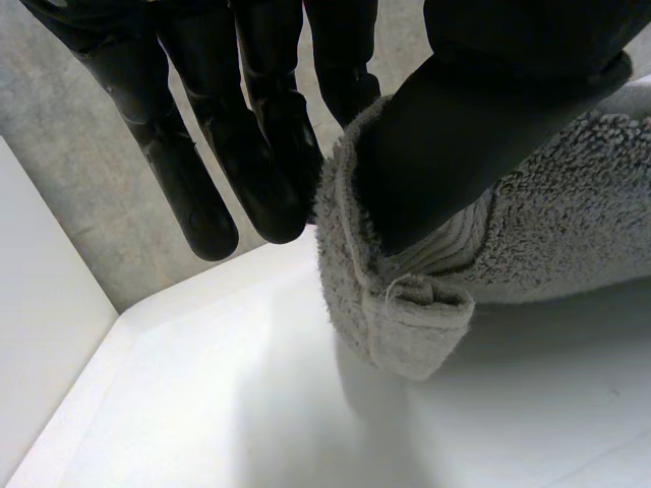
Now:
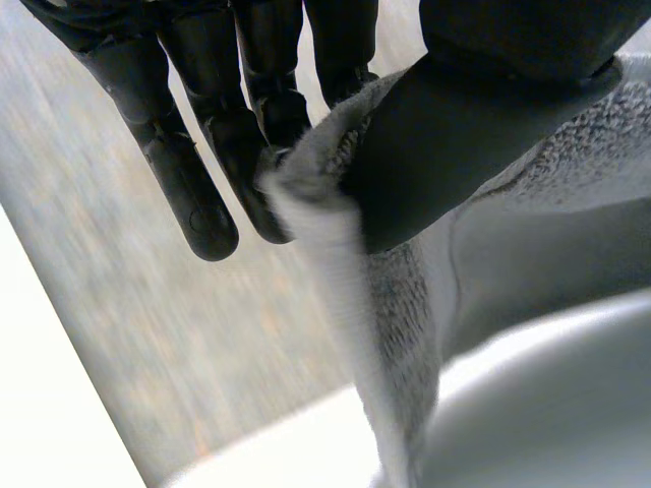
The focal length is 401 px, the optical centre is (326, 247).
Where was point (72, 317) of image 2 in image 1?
[23, 148]
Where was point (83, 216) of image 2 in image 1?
[19, 39]
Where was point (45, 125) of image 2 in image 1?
out of view
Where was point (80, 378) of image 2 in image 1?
[38, 205]
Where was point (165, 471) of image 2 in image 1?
[128, 294]
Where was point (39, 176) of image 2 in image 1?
out of view
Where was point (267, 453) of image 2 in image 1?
[217, 276]
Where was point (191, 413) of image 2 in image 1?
[149, 244]
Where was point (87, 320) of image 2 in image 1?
[39, 152]
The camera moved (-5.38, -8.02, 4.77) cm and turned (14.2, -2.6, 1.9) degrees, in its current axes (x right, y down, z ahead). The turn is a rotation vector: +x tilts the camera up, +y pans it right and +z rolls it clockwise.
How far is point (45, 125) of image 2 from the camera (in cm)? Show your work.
In image 1: out of view, so can't triangulate
Depth by eye ≈ 54.3 cm
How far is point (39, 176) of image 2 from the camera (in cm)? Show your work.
In image 1: out of view, so can't triangulate
Depth by eye ≈ 54.3 cm
